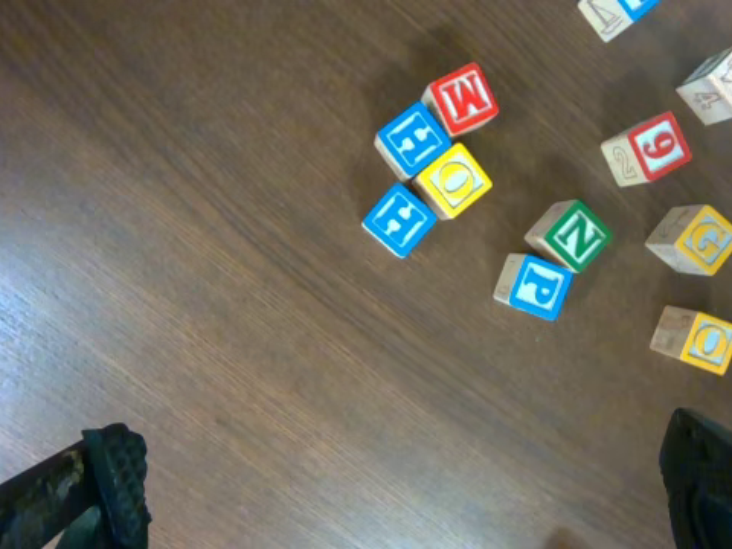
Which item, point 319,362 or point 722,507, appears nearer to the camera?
point 722,507

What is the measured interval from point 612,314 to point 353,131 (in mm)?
199

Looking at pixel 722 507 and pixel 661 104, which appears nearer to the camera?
pixel 722 507

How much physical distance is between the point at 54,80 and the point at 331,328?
0.215 meters

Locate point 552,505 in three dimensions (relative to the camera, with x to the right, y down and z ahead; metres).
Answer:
(0.122, 0.151, 0.315)

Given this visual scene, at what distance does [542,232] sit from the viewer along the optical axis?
11.04 inches

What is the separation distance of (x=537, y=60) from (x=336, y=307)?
0.194 m

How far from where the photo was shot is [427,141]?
0.880 ft

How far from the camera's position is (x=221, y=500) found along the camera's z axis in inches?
12.22

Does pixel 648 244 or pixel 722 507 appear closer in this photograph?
pixel 722 507

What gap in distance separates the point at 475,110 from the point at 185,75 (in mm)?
169

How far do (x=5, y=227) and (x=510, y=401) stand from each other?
32.0 centimetres

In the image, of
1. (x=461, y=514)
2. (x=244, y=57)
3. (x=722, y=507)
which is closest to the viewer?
(x=722, y=507)

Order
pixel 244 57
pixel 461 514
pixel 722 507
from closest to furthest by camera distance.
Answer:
1. pixel 722 507
2. pixel 244 57
3. pixel 461 514

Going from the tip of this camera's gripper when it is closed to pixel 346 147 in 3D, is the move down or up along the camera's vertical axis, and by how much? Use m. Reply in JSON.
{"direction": "up", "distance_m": 0.110}

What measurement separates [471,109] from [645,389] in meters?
0.211

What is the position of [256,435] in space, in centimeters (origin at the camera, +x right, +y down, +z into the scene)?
(-6.7, 9.9, 30.8)

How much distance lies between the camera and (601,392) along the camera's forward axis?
0.311m

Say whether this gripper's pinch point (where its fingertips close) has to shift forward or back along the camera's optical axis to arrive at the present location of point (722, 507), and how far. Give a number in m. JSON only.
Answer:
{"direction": "back", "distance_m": 0.021}

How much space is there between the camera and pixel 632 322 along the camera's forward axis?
1.011 feet

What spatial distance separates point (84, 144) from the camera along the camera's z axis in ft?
0.963

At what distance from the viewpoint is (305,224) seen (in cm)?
30.0

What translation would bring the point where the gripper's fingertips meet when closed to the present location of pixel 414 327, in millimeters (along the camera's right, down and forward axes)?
(26, -2, 210)

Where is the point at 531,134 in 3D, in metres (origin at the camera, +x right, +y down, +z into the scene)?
(0.102, -0.086, 0.299)

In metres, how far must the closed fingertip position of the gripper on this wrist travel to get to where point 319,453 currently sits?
0.230

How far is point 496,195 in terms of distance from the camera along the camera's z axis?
301mm

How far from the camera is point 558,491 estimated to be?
31.5cm
